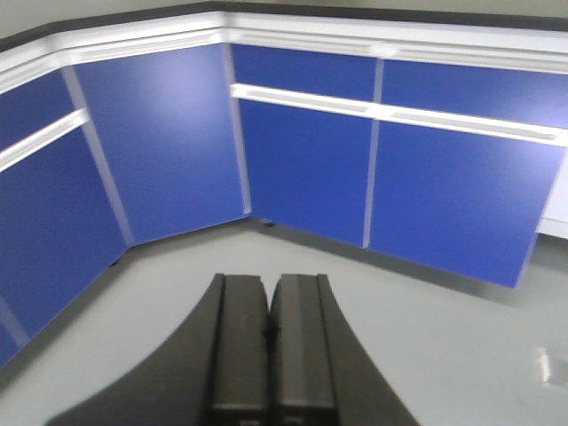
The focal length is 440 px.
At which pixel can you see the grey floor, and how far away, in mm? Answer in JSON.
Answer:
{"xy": [427, 327], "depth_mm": 1176}

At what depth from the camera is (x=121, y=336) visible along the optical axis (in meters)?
1.20

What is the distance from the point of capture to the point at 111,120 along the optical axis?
3.628 feet

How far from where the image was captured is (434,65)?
90.8 cm

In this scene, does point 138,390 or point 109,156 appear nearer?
point 138,390

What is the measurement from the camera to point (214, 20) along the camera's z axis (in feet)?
3.42

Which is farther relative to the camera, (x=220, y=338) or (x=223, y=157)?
(x=223, y=157)

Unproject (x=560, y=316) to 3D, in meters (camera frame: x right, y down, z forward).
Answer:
(0.756, 0.325, 1.163)

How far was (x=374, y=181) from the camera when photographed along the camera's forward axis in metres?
1.14

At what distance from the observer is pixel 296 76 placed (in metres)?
1.07

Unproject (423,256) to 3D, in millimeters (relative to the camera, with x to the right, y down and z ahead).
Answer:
(378, 158, 1110)

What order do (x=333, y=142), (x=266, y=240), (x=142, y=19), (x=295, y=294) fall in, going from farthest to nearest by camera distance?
(x=266, y=240) > (x=333, y=142) > (x=142, y=19) > (x=295, y=294)

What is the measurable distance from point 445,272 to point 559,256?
56.1 cm

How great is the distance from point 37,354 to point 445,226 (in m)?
1.09

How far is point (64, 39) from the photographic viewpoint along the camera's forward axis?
933mm

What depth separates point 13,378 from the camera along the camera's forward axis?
109.4 cm

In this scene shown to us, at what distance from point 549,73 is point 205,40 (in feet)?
2.42

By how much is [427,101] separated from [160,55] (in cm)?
58.0

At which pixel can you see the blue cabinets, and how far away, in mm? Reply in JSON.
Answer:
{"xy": [303, 161], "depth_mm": 1215}
